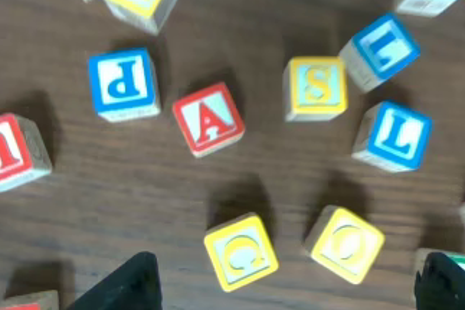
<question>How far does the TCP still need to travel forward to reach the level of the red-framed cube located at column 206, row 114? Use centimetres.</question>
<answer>About 15 centimetres.</answer>
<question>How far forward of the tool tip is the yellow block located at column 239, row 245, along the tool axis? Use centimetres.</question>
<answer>About 11 centimetres.</answer>
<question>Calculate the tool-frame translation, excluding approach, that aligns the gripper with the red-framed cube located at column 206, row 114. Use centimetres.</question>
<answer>4 centimetres left / 3 centimetres down.</answer>
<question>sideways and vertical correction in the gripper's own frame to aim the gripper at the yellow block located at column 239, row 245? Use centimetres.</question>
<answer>2 centimetres left / 9 centimetres down.</answer>
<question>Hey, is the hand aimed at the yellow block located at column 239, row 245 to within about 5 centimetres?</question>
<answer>No.</answer>
